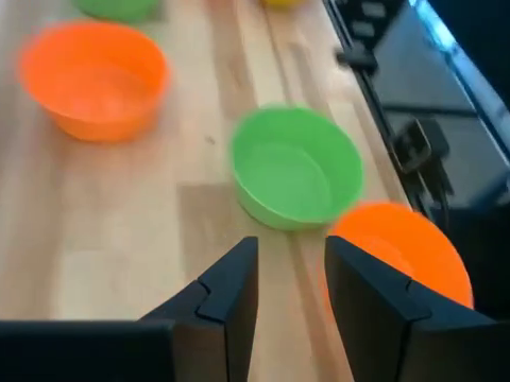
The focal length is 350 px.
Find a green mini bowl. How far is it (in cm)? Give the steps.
Location: (296, 160)
Edges: (234, 174), (360, 158)
Apparent size = √((360 − 234)² + (174 − 158)²) = 127 px
Real size ≈ 11.5 cm
Depth = focal length × real size ÷ apparent size = 350 × 11.5 ÷ 127 = 31.7 cm
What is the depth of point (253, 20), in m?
0.455
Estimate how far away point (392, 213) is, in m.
0.285
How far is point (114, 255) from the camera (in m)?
0.259
